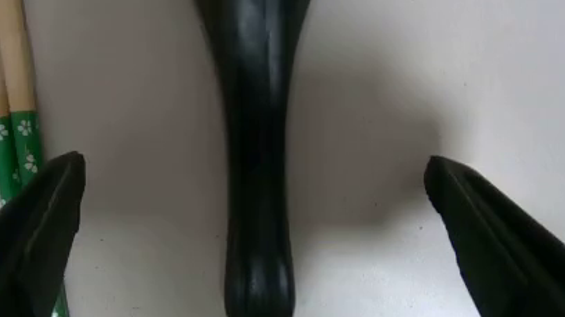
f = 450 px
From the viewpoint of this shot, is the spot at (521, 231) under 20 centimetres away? Yes.
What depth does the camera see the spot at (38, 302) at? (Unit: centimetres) Approx. 8.4 centimetres.
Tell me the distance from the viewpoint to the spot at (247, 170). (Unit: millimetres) Approx. 130 millimetres.
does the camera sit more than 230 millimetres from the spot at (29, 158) No.
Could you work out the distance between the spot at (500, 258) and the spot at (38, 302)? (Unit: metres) Approx. 0.093 metres.
